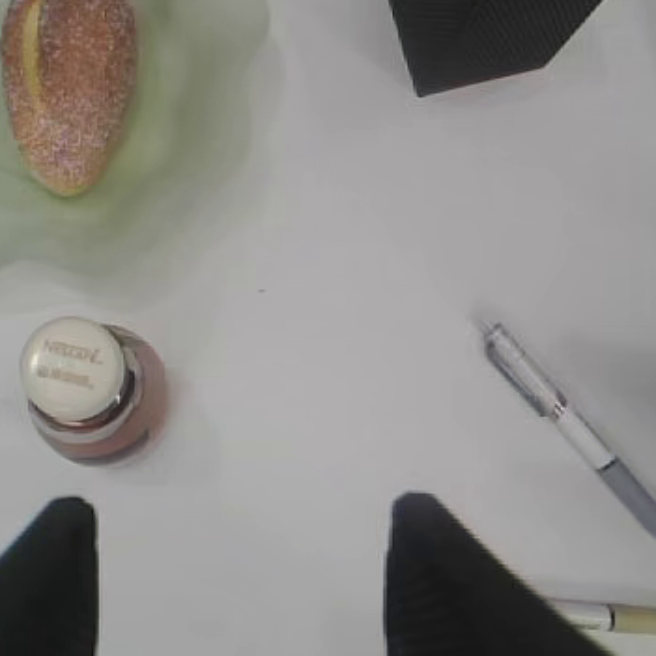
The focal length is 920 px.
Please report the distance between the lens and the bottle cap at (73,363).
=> 0.286 meters.
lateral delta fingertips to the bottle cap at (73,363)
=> 0.051 meters to the left.
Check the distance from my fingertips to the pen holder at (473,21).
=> 0.342 meters.
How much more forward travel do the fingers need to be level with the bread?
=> 0.326 meters.
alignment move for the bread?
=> 0.074 meters to the left / 0.041 meters up.
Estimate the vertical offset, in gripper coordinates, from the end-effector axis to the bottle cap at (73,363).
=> 0.043 meters down.
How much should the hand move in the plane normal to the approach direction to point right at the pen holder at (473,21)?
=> 0.103 meters to the right / 0.049 meters up.
